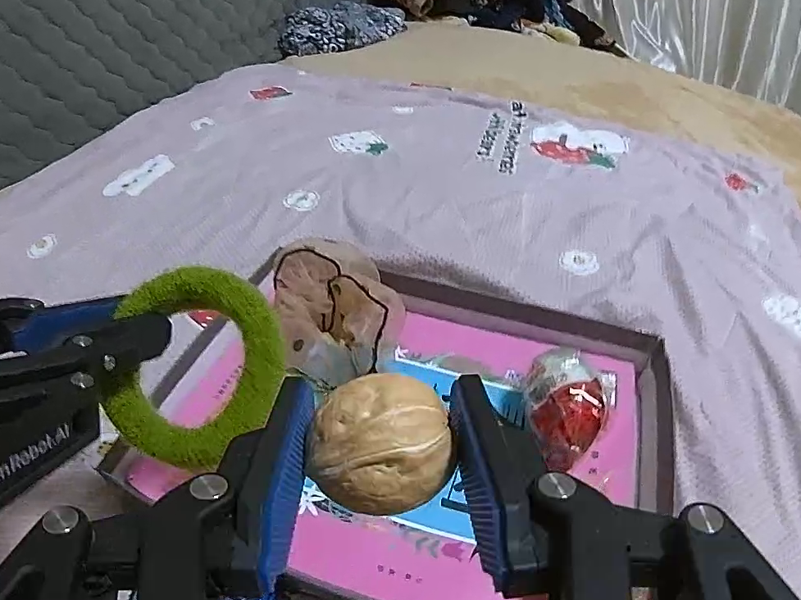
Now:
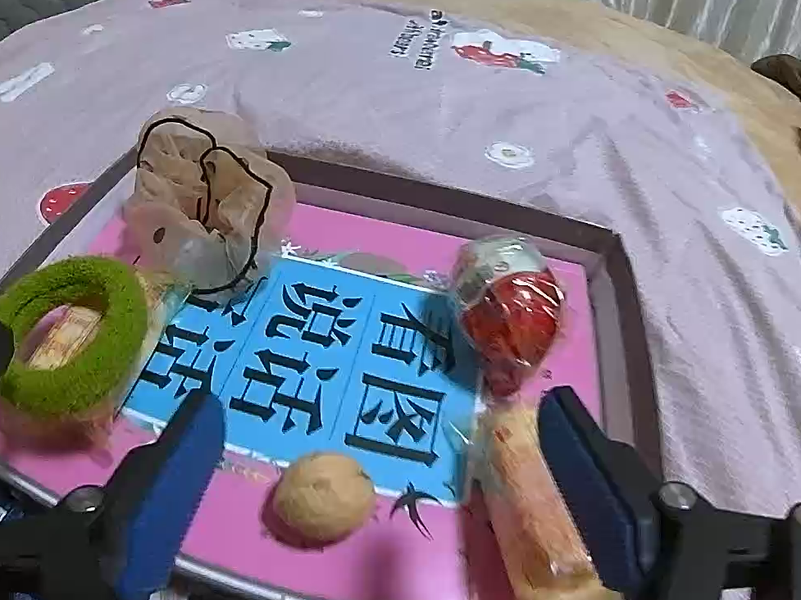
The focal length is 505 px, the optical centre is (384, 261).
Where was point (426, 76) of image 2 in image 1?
[509, 181]
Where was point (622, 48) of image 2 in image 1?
[689, 124]
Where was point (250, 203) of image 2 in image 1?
[369, 319]
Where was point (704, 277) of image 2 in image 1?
[738, 367]
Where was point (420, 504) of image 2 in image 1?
hidden
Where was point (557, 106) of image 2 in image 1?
[624, 206]
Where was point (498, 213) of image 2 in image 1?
[565, 324]
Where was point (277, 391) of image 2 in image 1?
hidden
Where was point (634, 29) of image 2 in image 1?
[701, 97]
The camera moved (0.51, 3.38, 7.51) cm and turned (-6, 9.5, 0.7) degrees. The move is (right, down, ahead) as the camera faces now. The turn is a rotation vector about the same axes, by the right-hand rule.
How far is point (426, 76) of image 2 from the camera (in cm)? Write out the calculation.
Same point in image 1: (509, 181)
Lens distortion: too large to triangulate
Depth ~ 46.8 cm
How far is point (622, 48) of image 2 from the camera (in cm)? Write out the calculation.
Same point in image 1: (689, 124)
Lens distortion: too large to triangulate
Depth ~ 79.3 cm
